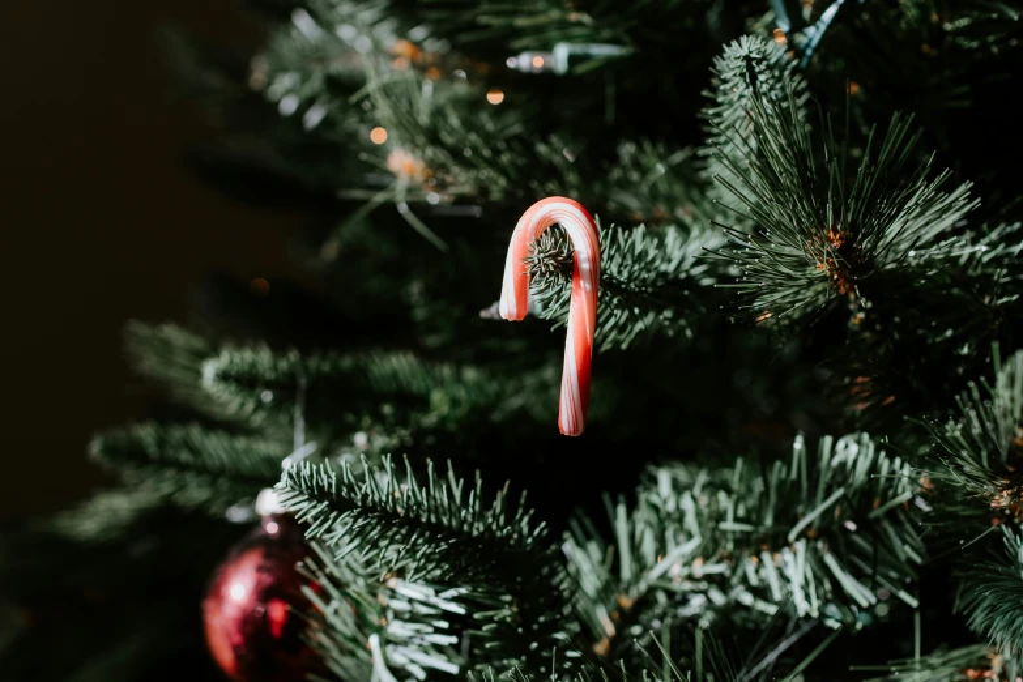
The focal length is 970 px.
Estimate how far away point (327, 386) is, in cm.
34.5
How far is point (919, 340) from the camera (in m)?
0.277
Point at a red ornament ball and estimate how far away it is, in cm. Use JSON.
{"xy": [260, 606], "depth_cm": 31.7}
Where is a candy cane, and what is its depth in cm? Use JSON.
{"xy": [579, 295], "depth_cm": 24.7}
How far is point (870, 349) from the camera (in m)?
0.274
